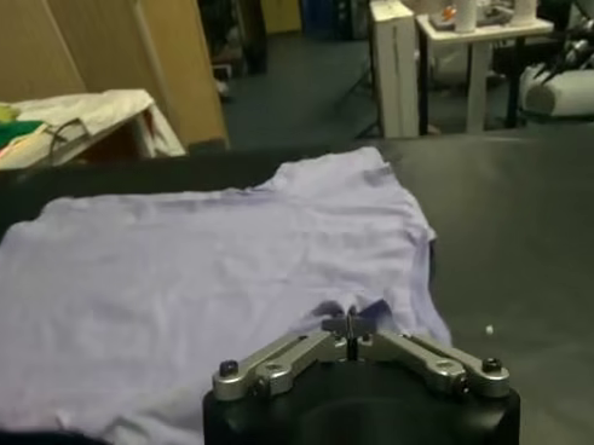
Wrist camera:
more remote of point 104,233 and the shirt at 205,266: point 104,233
